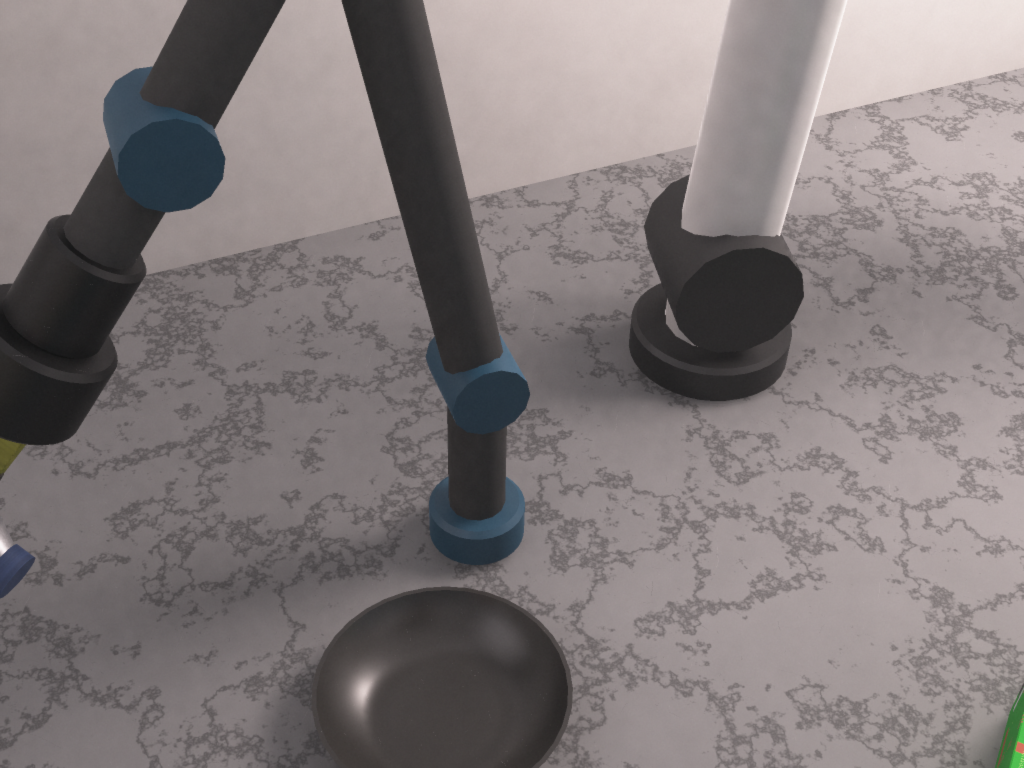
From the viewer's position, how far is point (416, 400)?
3.417 feet

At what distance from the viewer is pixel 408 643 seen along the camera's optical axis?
0.846 metres

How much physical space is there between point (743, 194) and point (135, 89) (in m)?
0.475

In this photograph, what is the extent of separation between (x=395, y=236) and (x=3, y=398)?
586 mm

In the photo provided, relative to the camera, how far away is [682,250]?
0.991 metres

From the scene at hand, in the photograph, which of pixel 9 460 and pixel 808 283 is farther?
pixel 808 283

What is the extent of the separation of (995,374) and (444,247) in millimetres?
571

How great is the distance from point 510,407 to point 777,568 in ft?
0.795

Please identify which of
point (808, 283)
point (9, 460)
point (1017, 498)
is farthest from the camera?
point (808, 283)

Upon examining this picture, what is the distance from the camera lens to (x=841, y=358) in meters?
1.092

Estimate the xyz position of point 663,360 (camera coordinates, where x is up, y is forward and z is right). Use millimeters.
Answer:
(19, 1037, 123)

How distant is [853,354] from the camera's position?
43.17 inches

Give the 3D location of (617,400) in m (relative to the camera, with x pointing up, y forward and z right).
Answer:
(-0.014, 1.046, 0.087)

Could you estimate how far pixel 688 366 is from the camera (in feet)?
3.374

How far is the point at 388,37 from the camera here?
2.091ft

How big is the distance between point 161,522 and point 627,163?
2.077ft

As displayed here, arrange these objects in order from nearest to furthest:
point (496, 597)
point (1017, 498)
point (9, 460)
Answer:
point (9, 460)
point (496, 597)
point (1017, 498)

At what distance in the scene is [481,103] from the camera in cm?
120.4

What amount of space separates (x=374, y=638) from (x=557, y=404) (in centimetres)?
28.3

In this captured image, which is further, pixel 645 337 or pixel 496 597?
pixel 645 337

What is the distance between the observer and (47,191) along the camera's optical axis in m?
1.071

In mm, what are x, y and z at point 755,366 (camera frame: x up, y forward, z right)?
(14, 1030, 197)

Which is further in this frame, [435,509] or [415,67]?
[435,509]
